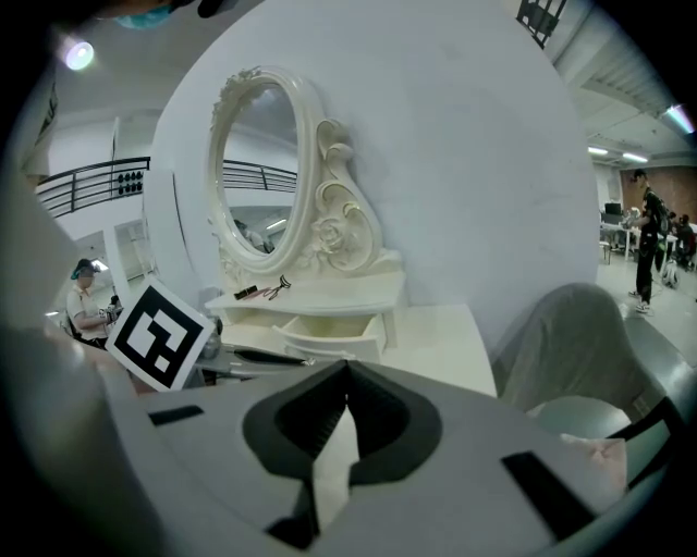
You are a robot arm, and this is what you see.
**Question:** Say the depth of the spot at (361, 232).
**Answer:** Around 305 mm.

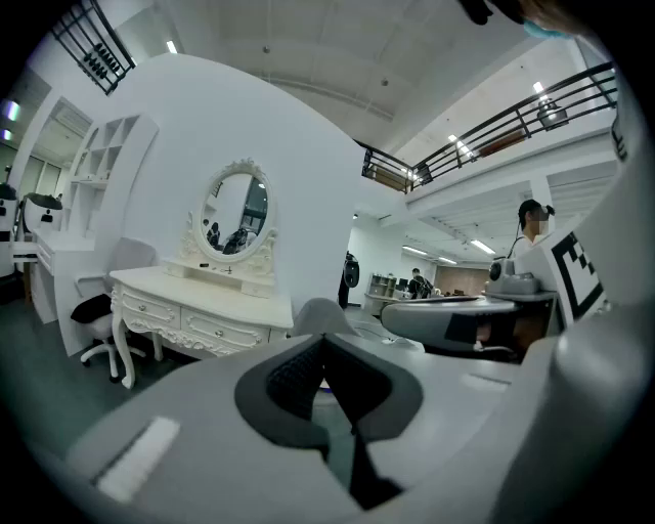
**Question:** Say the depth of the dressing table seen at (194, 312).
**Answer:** Around 515 mm.

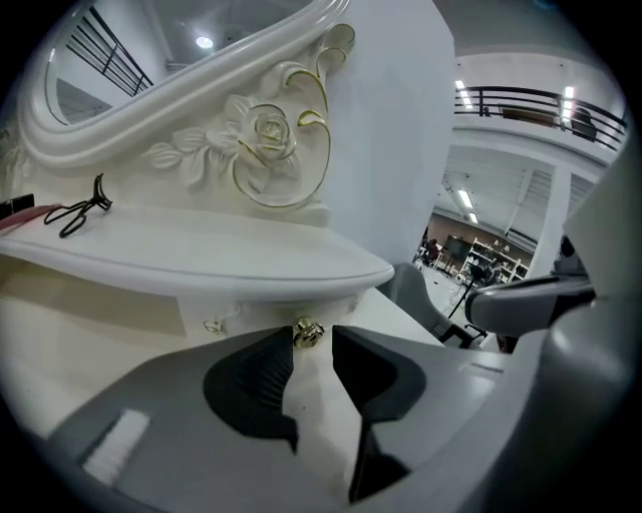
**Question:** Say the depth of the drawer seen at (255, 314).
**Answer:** Around 101 mm.

